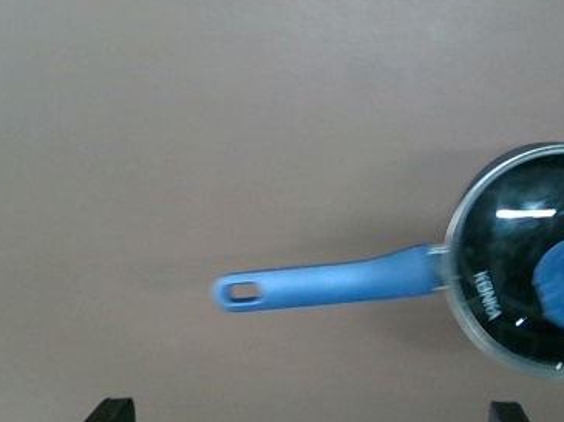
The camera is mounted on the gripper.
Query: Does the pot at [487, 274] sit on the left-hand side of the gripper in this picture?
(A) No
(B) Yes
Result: A
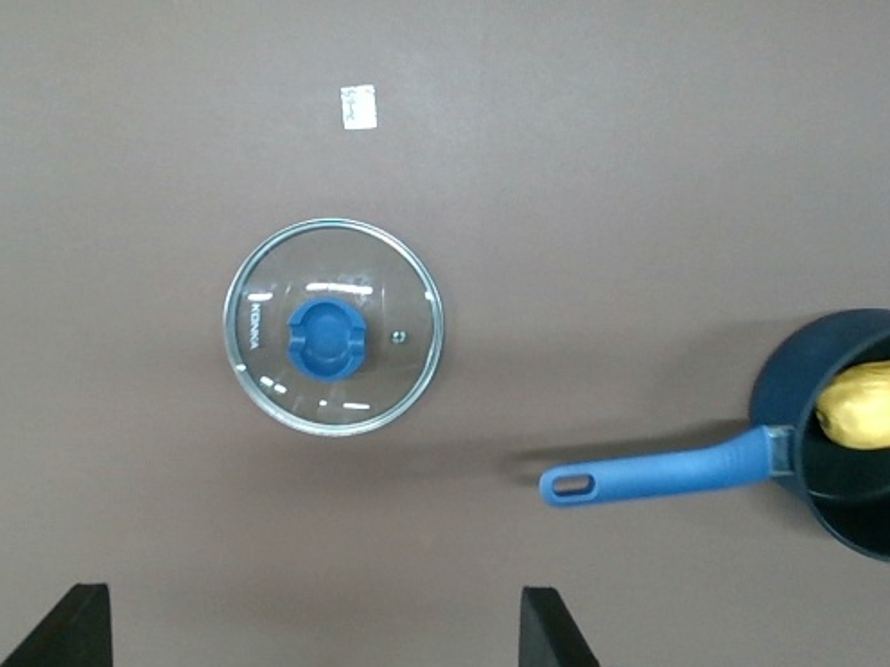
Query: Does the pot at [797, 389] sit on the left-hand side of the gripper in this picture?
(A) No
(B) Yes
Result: A
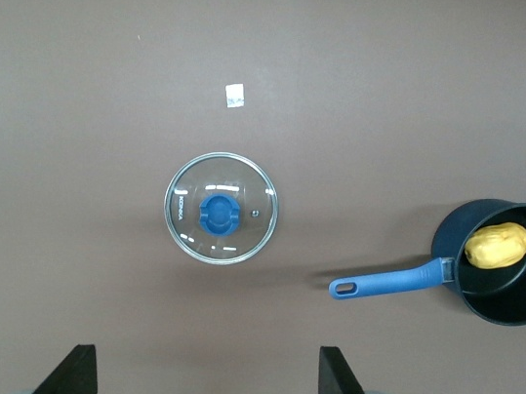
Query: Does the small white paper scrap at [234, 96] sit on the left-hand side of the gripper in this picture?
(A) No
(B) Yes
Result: A
